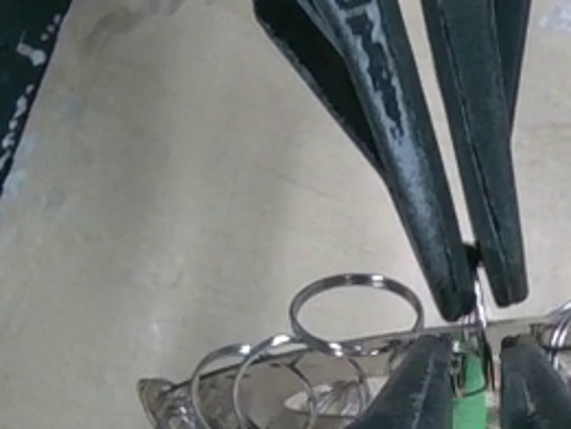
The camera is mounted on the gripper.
Tell me the distance from the camera to pixel x=215, y=204. (Unit: centimetres) Leave out the unit. -> 32.2
Range to pixel x=84, y=110, in centimetres? Leave out the unit. -> 34.5
Is pixel x=335, y=110 less than 9 centimeters away from where the picture was taken? -> no
From where this photo was taken, how far away is pixel x=156, y=427, in centimetres? Leave out the unit. -> 28.7
Depth estimate for pixel x=322, y=180, please. (Unit: centimetres) Leave out the unit. -> 32.1
How much distance separates the camera from pixel x=53, y=346, in centimetres? Leave out the unit. -> 30.6
